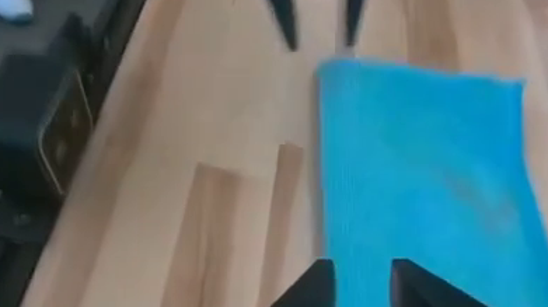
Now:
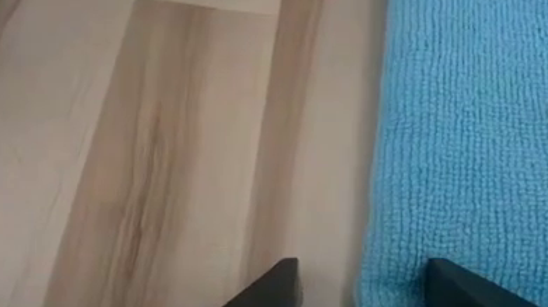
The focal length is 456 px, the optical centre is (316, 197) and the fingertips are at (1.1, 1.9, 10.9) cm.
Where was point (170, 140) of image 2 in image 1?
[217, 248]
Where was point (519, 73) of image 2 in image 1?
[390, 225]
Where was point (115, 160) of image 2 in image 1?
[189, 259]
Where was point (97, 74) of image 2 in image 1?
[178, 209]
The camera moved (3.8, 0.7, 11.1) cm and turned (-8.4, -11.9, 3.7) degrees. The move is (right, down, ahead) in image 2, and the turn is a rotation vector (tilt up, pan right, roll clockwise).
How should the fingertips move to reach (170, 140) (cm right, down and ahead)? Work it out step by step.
Match in image 1: (217, 248)
Lens distortion: small
Corrected for the turn = (217, 248) rotated by (8.4, 11.9, -3.7) degrees = (315, 183)
Parallax in x = 315 − 170 = 145 px
Pixels from centre = 315 − 316 = -1 px
Depth = (focal length × move right − pixels from centre × move ahead) / parallax = (456 × 3.8 − (-1) × 11.1) / 145 = (1732.8 − (-11.1)) / 145 = 1743.9 / 145 = 12.0 cm
Right of the camera = (x − centre x) × depth / focal length = (170 − 316) × 12.0 / 456 = -3.8 cm
Down from the camera = (y − centre y) × depth / focal length = (140 − 197) × 12.0 / 456 = -1.5 cm
Offset = (right, down, depth) − fingertips = (-3.8, -1.5, 12.0) − (1.1, 1.9, 10.9) = (-4.9, -3.4, 1.1) cm
Would closing now pinch that exact spot? no
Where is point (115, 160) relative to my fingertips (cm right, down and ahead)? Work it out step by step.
Match in image 1: (189, 259)
Lens distortion: small
Corrected for the turn = (189, 259) rotated by (8.4, 11.9, -3.7) degrees = (290, 195)
Parallax in x = 290 − 115 = 175 px
Pixels from centre = 290 − 316 = -26 px
Depth = (focal length × move right − pixels from centre × move ahead) / parallax = (456 × 3.8 − (-26) × 11.1) / 175 = (1732.8 − (-288.6)) / 175 = 2021.4 / 175 = 11.6 cm
Right of the camera = (x − centre x) × depth / focal length = (115 − 316) × 11.6 / 456 = -5.1 cm
Down from the camera = (y − centre y) × depth / focal length = (160 − 197) × 11.6 / 456 = -0.9 cm
Offset = (right, down, depth) − fingertips = (-5.1, -0.9, 11.6) − (1.1, 1.9, 10.9) = (-6.2, -2.8, 0.7) cm
Would closing now pinch that exact spot? no
